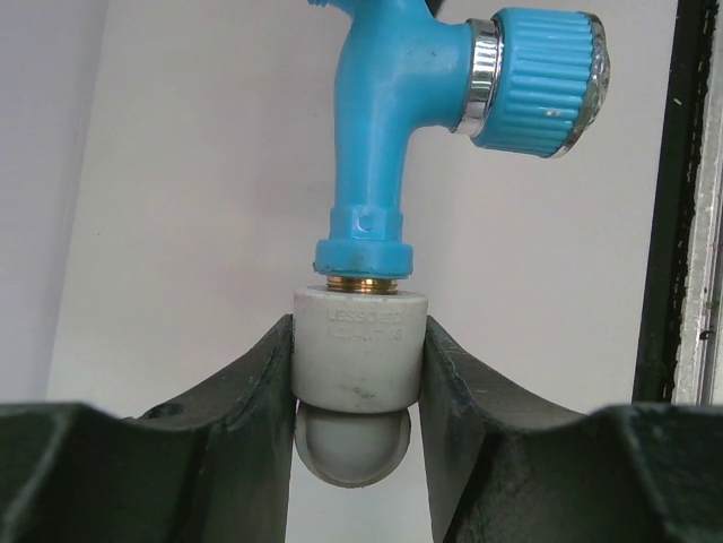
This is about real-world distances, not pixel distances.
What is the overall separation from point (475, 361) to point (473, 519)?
0.034 metres

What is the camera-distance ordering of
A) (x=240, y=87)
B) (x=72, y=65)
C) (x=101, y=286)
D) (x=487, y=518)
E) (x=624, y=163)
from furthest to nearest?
(x=72, y=65) > (x=101, y=286) > (x=240, y=87) > (x=624, y=163) > (x=487, y=518)

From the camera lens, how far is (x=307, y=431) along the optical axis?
11.5 centimetres

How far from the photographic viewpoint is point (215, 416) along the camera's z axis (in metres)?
0.070

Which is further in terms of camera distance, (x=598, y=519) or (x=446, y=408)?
(x=446, y=408)

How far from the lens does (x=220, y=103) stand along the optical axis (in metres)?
0.498

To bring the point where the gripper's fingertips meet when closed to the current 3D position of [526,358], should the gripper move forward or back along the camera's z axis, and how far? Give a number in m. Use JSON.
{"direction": "forward", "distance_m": 0.172}

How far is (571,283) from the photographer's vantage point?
31.2 centimetres

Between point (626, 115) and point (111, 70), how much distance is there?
2.118 ft

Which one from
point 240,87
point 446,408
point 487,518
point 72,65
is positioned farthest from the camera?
point 72,65

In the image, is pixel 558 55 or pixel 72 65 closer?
pixel 558 55

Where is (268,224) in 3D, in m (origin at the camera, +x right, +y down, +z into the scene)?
(-0.098, -0.049, 0.448)

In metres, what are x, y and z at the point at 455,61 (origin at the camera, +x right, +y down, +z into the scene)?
(0.023, -0.053, 0.110)

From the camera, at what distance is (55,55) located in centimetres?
60.1

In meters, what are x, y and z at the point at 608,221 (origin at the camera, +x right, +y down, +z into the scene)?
(0.169, -0.036, 0.304)

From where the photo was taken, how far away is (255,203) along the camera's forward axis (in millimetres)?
458

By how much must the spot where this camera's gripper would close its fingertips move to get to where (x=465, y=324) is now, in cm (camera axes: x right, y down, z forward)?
(8.1, 2.2, 19.5)

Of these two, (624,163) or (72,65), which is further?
(72,65)

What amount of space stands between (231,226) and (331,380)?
0.397 metres

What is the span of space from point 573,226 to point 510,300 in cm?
6.9

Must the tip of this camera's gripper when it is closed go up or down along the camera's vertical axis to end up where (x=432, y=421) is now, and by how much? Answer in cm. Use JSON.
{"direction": "down", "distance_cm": 2.1}

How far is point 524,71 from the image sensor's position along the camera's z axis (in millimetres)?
108

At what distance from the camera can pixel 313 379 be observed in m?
0.109

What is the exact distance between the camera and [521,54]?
0.108m

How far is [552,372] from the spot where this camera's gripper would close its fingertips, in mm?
219

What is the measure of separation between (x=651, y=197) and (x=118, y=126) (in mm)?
625

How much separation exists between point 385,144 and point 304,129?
0.349 meters
